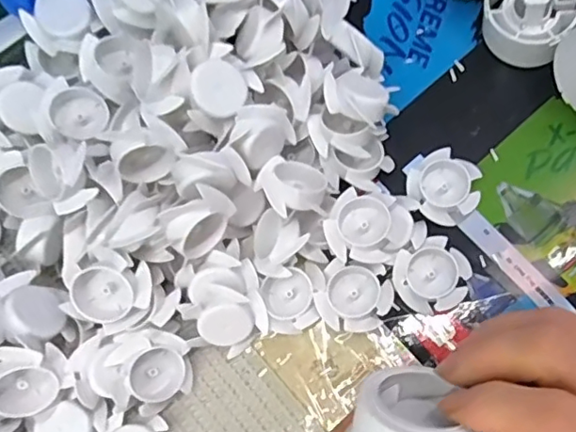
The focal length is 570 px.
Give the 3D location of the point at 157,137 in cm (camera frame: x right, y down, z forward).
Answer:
(-5.9, -3.6, 30.5)

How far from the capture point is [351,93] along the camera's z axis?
11.78 inches

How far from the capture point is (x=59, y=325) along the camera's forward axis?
1.005 feet

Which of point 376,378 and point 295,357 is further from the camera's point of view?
point 295,357

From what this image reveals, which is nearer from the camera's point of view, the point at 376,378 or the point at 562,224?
the point at 376,378

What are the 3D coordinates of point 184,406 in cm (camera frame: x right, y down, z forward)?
(-5.2, 10.2, 31.4)

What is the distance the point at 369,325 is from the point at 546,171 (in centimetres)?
13.5

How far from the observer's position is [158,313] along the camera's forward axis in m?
0.304

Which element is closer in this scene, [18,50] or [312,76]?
[312,76]

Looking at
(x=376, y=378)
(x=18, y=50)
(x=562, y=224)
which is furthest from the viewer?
(x=18, y=50)

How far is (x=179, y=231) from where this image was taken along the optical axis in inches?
11.21

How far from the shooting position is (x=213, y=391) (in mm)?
313

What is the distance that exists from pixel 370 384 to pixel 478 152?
0.572 feet

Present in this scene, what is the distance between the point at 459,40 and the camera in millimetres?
344

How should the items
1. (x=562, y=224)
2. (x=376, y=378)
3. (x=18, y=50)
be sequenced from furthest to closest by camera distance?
1. (x=18, y=50)
2. (x=562, y=224)
3. (x=376, y=378)

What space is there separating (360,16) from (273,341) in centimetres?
19.9

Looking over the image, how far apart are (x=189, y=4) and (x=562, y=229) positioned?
22.0cm

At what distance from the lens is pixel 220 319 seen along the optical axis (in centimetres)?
29.7

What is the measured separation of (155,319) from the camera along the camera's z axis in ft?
0.993

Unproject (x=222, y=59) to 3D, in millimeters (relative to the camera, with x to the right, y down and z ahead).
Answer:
(-28, -74, 302)

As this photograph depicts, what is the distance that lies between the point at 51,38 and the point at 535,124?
267mm

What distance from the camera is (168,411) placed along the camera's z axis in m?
0.313

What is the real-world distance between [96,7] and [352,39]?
0.446 feet
